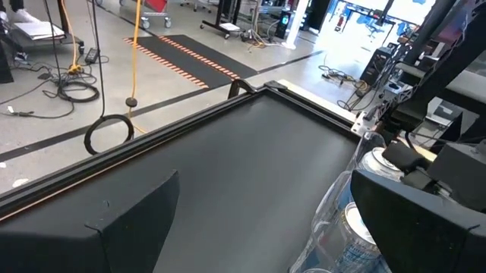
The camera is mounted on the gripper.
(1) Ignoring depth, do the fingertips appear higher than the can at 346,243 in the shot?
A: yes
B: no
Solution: A
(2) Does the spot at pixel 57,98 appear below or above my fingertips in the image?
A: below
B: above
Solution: B
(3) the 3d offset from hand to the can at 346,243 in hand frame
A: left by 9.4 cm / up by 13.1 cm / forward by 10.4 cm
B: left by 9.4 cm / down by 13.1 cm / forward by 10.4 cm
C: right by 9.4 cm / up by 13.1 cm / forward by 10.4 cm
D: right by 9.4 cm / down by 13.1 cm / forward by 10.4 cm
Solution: D
